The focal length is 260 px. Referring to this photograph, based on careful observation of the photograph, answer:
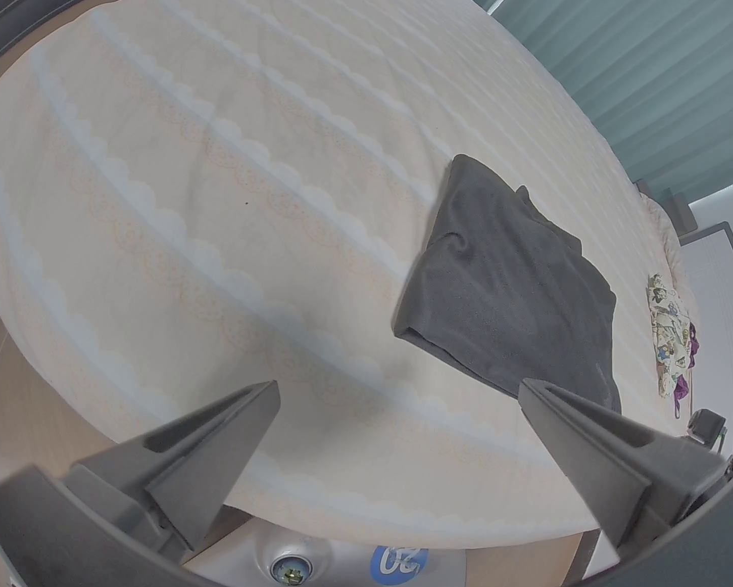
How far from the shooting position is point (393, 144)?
0.699 feet

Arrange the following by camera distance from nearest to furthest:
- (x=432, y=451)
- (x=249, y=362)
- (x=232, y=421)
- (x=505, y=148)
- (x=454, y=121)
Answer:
(x=232, y=421), (x=249, y=362), (x=432, y=451), (x=454, y=121), (x=505, y=148)

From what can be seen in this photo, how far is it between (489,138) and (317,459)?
386 mm

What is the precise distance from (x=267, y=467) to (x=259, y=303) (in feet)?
0.297

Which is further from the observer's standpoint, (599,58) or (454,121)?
(599,58)

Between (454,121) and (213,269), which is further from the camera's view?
(454,121)

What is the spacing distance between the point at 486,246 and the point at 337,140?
0.494ft

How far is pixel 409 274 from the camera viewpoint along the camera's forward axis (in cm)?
18.9

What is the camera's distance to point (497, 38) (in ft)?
1.694

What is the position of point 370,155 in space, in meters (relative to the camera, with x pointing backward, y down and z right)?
(-0.199, -0.113, 0.002)

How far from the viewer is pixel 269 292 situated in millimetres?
148

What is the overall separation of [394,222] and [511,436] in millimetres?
206

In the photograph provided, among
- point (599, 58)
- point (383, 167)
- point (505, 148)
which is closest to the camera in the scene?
point (383, 167)

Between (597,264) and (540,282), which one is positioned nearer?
(540,282)

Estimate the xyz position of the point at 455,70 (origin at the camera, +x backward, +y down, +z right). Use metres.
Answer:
(-0.309, -0.351, 0.135)

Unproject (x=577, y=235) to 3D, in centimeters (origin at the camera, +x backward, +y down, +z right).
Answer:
(-33.6, -8.6, 33.9)

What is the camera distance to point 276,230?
15.7cm

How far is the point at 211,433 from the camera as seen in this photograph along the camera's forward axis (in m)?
0.064

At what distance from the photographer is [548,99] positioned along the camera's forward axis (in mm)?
515

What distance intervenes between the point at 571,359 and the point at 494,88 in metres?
0.468

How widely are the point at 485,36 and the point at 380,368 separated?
865mm

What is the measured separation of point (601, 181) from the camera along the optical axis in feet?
1.694

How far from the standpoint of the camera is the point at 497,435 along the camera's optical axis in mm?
187
